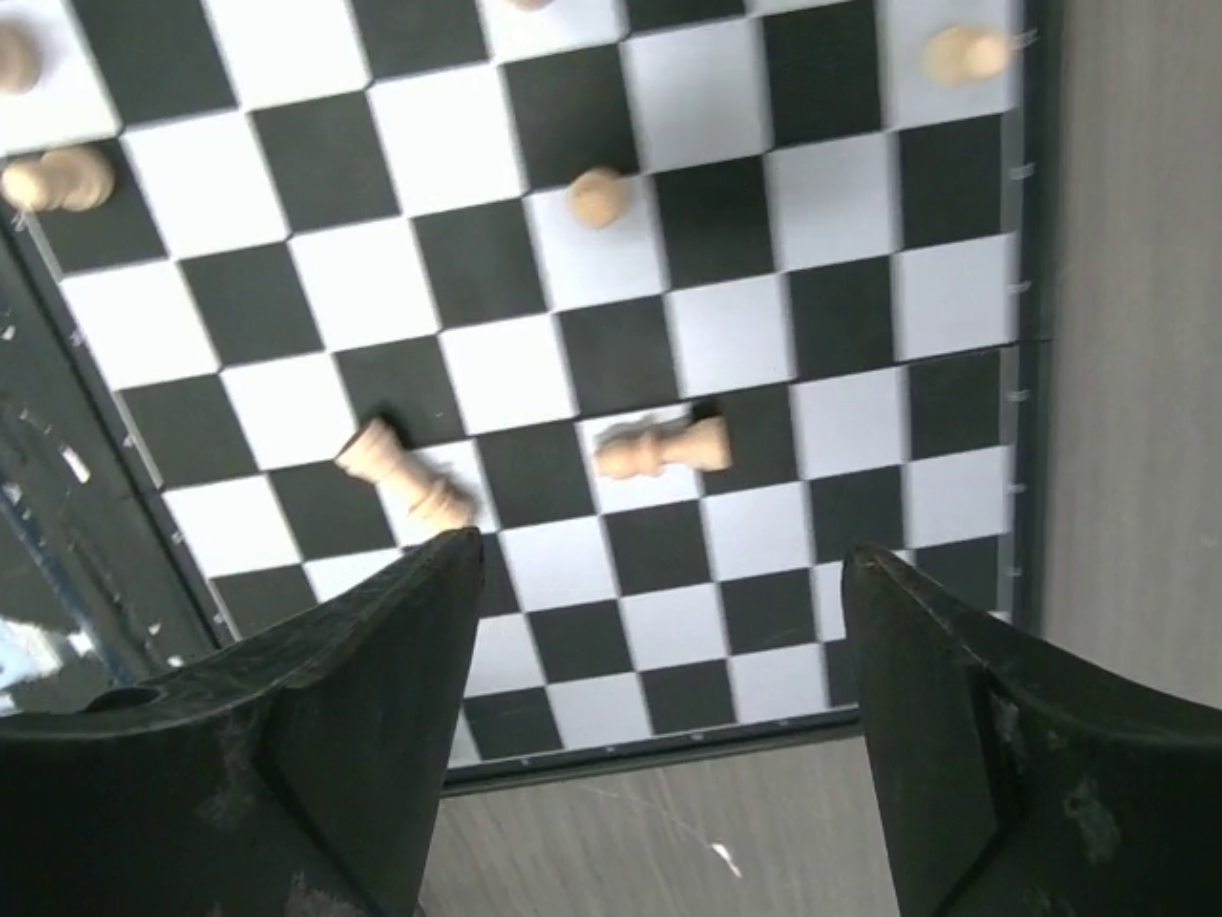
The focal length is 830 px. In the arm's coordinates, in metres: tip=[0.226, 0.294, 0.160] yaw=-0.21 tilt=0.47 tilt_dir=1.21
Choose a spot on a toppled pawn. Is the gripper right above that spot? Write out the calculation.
Toppled pawn: at (631, 453)
Spot straight below the gripper: (634, 357)
Gap right in the picture ≈ -0.001 m
Gap up in the picture ≈ -0.030 m
Picture right, in the arm's axes = (cos(yaw), sin(yaw)) = (cos(-0.21), sin(-0.21)) = (0.978, -0.208)
Picture up, in the arm's axes = (-sin(yaw), cos(yaw)) = (0.208, 0.978)
Move = gap right × picture right + gap up × picture up = -0.001 × (0.978, -0.208) + (-0.030) × (0.208, 0.978) = (-0.007, -0.029) m
Target = tip + move = (0.226, 0.294) + (-0.007, -0.029) = (0.219, 0.265) m
Length of the move = √((-0.007)² + (-0.029)²) = 0.030 m
Lined up (within 0.02 m)? 0.030 ≥ 0.02, so no
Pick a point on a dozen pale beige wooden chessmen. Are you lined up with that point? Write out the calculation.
Dozen pale beige wooden chessmen: at (373, 457)
Spot straight below the gripper: (634, 357)
Gap right in the picture ≈ -0.083 m
Gap up in the picture ≈ -0.029 m
Picture right, in the arm's axes = (cos(yaw), sin(yaw)) = (cos(-0.21), sin(-0.21)) = (0.978, -0.208)
Picture up, in the arm's axes = (-sin(yaw), cos(yaw)) = (0.208, 0.978)
Move = gap right × picture right + gap up × picture up = -0.083 × (0.978, -0.208) + (-0.029) × (0.208, 0.978) = (-0.087, -0.011) m
Target = tip + move = (0.226, 0.294) + (-0.087, -0.011) = (0.139, 0.283) m
Length of the move = √((-0.087)² + (-0.011)²) = 0.088 m
Lined up (within 0.02 m)? 0.088 ≥ 0.02, so no
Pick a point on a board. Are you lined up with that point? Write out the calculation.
Board: at (333, 266)
Spot straight below the gripper: (634, 357)
Gap right in the picture ≈ -0.089 m
Gap up in the picture ≈ 0.030 m
Picture right, in the arm's axes = (cos(yaw), sin(yaw)) = (cos(-0.21), sin(-0.21)) = (0.978, -0.208)
Picture up, in the arm's axes = (-sin(yaw), cos(yaw)) = (0.208, 0.978)
Move = gap right × picture right + gap up × picture up = -0.089 × (0.978, -0.208) + 0.030 × (0.208, 0.978) = (-0.081, 0.048) m
Target = tip + move = (0.226, 0.294) + (-0.081, 0.048) = (0.145, 0.342) m
Length of the move = √((-0.081)² + 0.048²) = 0.094 m
Lined up (within 0.02 m)? 0.094 ≥ 0.02, so no
